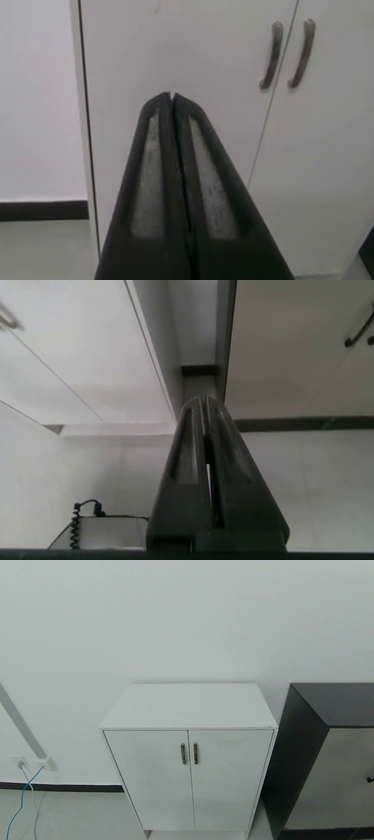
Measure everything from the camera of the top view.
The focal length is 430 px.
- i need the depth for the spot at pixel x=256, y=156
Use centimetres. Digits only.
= 68.1
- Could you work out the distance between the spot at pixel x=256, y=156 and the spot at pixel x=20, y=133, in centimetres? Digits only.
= 54.0
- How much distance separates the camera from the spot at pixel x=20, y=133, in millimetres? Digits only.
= 928
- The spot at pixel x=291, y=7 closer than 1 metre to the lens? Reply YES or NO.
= YES
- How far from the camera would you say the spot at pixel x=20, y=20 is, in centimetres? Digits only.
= 75.2
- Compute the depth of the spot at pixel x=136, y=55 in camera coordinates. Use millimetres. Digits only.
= 512
